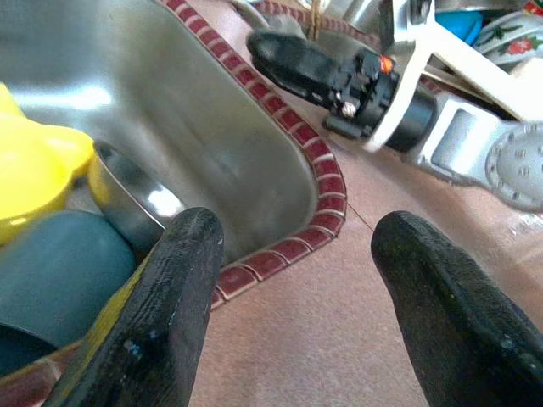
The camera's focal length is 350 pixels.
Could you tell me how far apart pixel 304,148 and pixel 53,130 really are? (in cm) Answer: 19.9 cm
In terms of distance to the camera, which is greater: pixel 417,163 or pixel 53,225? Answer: pixel 417,163
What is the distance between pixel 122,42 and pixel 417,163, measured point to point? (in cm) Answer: 30.0 cm
